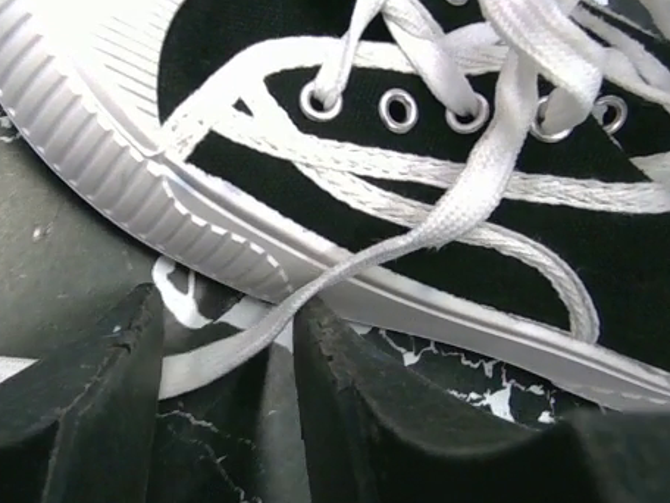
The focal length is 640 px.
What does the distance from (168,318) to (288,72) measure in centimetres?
6.4

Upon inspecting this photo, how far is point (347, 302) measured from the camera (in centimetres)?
14.7

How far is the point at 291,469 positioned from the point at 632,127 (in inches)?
4.29

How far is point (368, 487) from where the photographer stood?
0.228ft

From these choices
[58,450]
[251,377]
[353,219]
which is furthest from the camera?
[251,377]

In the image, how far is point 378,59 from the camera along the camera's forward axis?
12.9cm

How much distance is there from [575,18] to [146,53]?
8.9cm

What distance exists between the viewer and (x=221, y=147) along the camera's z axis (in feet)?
0.399

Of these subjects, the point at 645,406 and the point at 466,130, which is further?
the point at 645,406

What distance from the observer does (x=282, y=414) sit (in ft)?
0.523

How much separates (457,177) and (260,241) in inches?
1.62

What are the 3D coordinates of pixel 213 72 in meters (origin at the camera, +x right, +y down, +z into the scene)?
(-0.024, -0.035, 0.121)

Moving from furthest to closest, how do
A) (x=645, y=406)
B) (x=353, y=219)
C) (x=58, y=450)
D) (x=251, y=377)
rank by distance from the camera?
1. (x=645, y=406)
2. (x=251, y=377)
3. (x=353, y=219)
4. (x=58, y=450)

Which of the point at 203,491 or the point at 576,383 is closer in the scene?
the point at 203,491

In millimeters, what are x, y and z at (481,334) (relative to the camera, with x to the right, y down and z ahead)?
(32, 19, 151)

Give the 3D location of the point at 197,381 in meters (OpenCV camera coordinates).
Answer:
(-0.033, 0.031, 0.148)

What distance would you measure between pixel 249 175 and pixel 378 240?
0.029 m

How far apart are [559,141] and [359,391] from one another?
0.070 m

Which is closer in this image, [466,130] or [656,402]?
[466,130]

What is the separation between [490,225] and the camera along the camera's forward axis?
0.442ft

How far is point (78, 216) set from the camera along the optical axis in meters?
0.141

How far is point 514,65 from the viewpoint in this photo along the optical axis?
0.122 m

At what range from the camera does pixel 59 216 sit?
139mm
